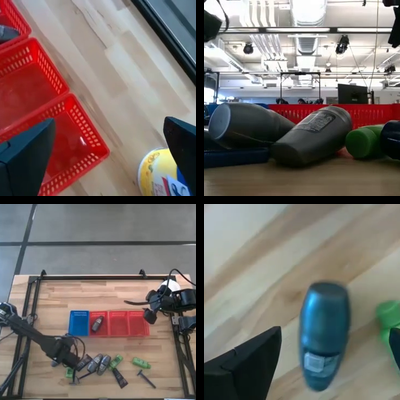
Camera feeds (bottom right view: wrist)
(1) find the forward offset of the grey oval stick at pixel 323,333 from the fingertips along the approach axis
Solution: Approximately 1.1 in
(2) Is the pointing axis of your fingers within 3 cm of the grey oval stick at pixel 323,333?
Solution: Yes
